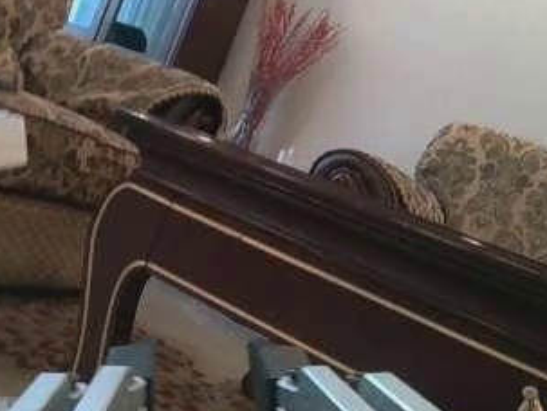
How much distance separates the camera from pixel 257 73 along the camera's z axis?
3223mm

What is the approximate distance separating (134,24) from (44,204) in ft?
6.743

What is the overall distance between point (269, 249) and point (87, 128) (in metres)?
0.735

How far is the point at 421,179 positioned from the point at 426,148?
133 millimetres

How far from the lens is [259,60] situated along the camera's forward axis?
10.589 feet

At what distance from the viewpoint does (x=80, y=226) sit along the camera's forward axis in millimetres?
1657

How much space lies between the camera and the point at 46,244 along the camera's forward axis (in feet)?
5.196

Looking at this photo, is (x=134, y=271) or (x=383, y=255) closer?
(x=383, y=255)

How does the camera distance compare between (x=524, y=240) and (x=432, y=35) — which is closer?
(x=524, y=240)

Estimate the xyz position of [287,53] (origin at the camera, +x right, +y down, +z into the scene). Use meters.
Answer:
(0.057, -0.693, 3.243)

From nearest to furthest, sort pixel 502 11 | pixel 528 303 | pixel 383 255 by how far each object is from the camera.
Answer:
pixel 528 303, pixel 383 255, pixel 502 11

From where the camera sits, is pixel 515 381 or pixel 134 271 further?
pixel 134 271

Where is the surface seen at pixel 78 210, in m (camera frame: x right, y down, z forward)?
(-0.463, 0.011, 1.635)

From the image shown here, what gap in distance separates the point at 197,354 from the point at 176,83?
0.703 meters

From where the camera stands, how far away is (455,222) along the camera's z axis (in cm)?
260.4

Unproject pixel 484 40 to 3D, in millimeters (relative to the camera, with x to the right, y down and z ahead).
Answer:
(848, -675, 3019)

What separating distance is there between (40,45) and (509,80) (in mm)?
1872

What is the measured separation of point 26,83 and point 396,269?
1442 mm

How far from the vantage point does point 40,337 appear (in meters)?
1.445

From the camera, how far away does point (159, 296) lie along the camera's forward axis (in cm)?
224.7

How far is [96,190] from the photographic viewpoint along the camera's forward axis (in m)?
1.567

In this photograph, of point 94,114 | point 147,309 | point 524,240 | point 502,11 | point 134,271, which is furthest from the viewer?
point 502,11

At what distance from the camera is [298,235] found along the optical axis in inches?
35.51
